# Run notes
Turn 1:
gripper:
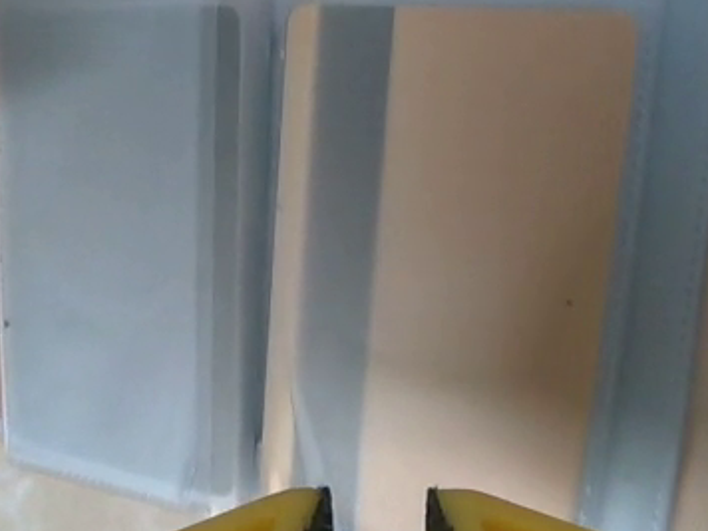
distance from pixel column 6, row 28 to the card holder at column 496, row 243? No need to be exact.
0.11 m
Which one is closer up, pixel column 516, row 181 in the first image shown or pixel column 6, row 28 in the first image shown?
pixel column 516, row 181 in the first image shown
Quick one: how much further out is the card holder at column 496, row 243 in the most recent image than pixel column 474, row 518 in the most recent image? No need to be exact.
0.04 m
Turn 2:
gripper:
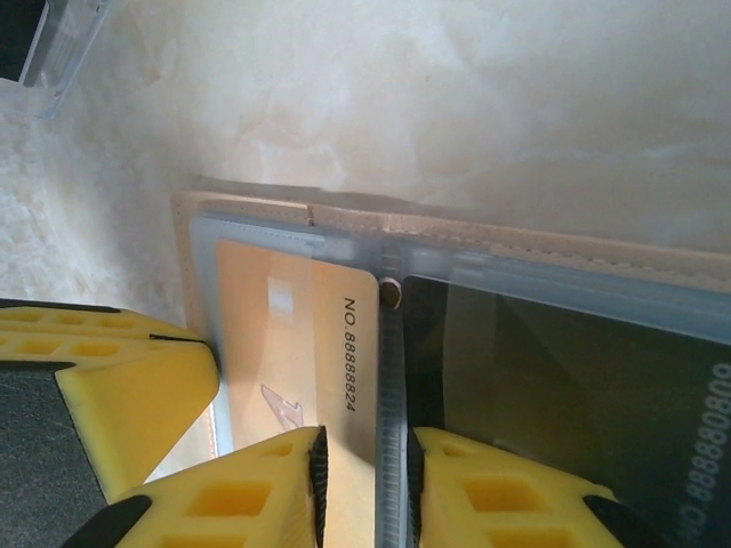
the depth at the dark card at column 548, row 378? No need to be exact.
0.07 m
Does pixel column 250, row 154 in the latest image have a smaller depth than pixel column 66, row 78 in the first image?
yes
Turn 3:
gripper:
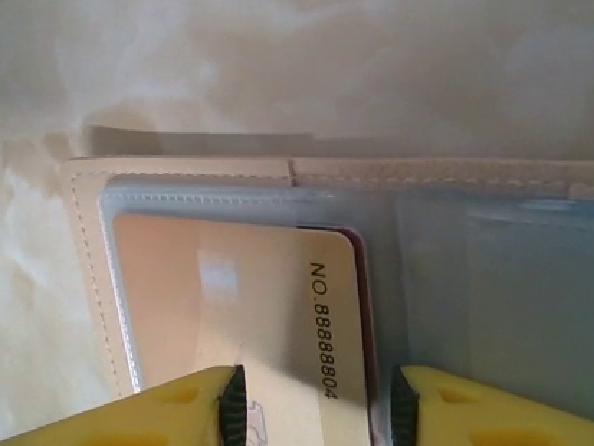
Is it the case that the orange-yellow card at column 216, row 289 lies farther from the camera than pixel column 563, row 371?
yes
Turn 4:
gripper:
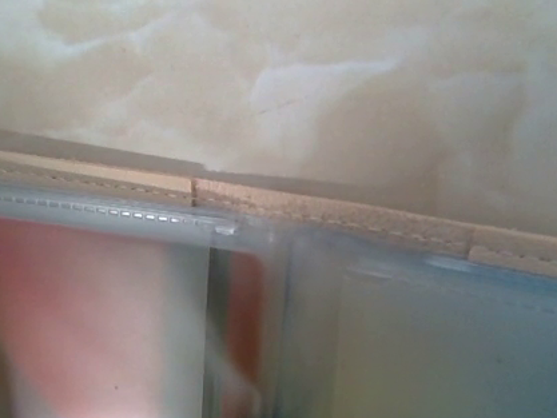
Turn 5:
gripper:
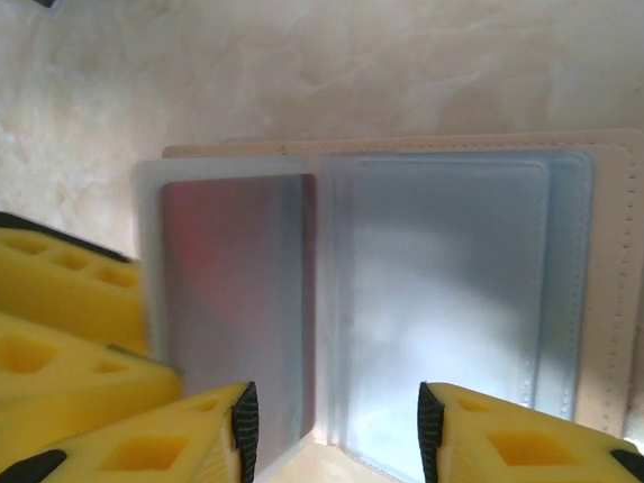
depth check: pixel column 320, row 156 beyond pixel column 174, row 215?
yes
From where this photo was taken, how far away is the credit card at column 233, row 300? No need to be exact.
0.11 m
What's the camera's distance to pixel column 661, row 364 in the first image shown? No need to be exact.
0.11 m
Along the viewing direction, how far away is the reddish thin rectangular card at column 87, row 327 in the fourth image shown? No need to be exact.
0.09 m
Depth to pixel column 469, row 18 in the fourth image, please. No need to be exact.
0.07 m
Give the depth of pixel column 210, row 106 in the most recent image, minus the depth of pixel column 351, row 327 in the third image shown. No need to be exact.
0.08 m
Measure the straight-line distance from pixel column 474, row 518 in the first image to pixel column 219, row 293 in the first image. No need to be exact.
0.08 m
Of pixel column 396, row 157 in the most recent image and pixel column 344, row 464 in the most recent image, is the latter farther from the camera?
yes
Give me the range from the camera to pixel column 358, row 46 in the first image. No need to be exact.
0.13 m
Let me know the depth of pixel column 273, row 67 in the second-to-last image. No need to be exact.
0.08 m
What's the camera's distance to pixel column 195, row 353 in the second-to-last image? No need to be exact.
0.09 m
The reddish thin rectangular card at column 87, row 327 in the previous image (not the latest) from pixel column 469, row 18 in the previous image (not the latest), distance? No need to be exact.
0.08 m
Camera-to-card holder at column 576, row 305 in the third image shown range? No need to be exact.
0.08 m
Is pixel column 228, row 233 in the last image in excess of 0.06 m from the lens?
yes
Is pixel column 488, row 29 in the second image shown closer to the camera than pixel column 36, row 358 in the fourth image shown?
yes
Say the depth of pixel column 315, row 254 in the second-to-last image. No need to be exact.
0.08 m
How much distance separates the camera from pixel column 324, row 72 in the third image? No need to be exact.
0.09 m
